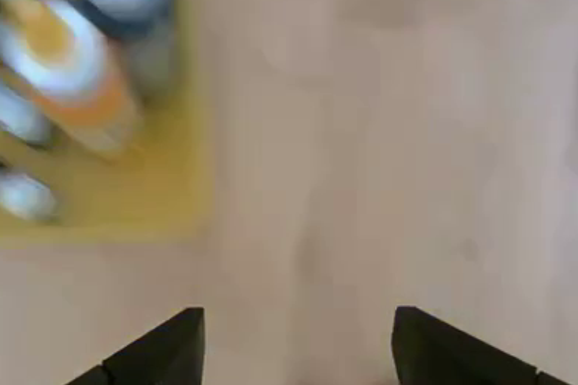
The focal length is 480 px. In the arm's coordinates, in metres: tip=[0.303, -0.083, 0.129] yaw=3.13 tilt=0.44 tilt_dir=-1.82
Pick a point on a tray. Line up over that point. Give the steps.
Tray: pixel (136, 199)
Where the gripper would land: (234, 307)
Offset right in the picture ~ -0.050 m
Offset up in the picture ~ 0.054 m
Picture right, in the arm's axes = (cos(yaw), sin(yaw)) = (cos(3.13), sin(3.13)) = (-1.000, 0.012)
Picture up, in the arm's axes = (-sin(yaw), cos(yaw)) = (-0.012, -1.000)
Move = offset right * picture right + offset up * picture up = -0.050 * (-1.000, 0.012) + 0.054 * (-0.012, -1.000) = (0.049, -0.055) m
Goal = tip + move = (0.303, -0.083) + (0.049, -0.055) = (0.352, -0.138) m
Length of the move = sqrt(0.049**2 + (-0.055)**2) = 0.074 m
Lined up to begin with (within 0.02 m)? 0.074 >= 0.02, so no
